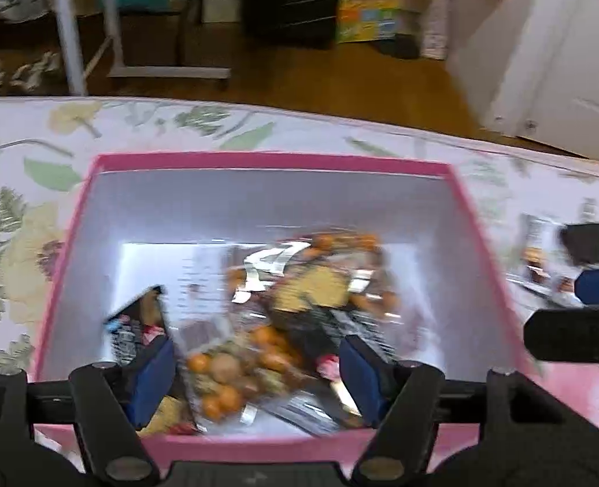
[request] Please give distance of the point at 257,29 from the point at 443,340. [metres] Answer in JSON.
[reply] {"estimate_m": 1.43}
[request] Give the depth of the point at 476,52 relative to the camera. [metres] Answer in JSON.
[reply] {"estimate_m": 1.40}
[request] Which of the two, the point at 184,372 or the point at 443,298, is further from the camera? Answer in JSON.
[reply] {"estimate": "point at 443,298"}
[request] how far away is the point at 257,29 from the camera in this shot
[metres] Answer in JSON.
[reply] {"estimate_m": 1.46}
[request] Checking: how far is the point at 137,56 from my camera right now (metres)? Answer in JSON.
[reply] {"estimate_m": 1.29}
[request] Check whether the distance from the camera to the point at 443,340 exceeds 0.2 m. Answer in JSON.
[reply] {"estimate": true}
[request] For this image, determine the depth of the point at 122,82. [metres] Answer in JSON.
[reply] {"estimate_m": 1.24}
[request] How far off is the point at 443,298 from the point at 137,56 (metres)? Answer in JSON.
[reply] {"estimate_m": 1.33}
